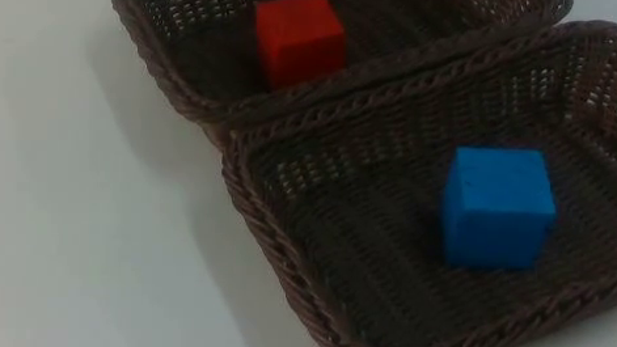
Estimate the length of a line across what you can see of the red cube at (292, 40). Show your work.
Real size ~ 6.0 cm
Edges: (258, 48), (344, 29)
Size in pixels = sqrt((344 - 258)**2 + (48 - 29)**2) = 88 px
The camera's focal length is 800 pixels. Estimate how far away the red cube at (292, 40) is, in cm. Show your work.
Depth = focal length * real size / size in pixels = 800 * 6.0 / 88 = 54.5 cm
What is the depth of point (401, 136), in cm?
52.4
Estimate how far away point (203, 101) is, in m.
0.49
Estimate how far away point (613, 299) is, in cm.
41.4
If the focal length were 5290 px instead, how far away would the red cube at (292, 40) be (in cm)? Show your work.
Depth = focal length * real size / size in pixels = 5290 * 6.0 / 88 = 360.7 cm
